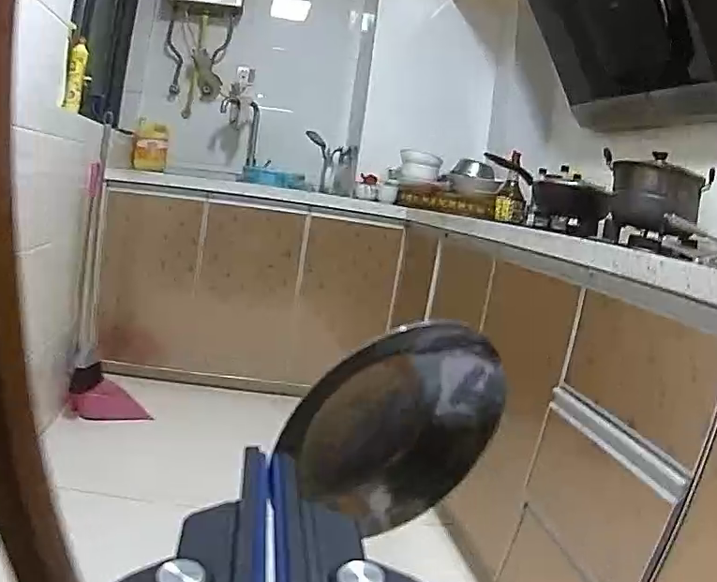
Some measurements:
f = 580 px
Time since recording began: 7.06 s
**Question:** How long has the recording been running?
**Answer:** The recording has been running for 7.06 s.

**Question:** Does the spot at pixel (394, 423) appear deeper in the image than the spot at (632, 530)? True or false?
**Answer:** false

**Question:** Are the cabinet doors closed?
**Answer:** Yes, they are closed

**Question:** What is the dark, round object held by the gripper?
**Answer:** A pan or pot lid

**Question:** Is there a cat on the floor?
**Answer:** No, there is no cat on the floor.

